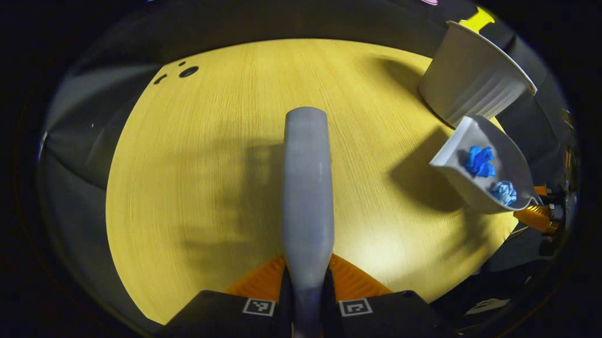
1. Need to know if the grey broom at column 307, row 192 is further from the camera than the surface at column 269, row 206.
no
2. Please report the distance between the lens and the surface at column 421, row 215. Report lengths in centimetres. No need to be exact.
18 centimetres
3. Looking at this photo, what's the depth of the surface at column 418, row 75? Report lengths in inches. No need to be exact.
11 inches
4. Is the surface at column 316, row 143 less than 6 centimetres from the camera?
no
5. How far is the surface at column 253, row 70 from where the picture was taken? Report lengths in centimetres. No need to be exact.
27 centimetres
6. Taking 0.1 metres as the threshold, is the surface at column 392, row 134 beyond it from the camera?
yes
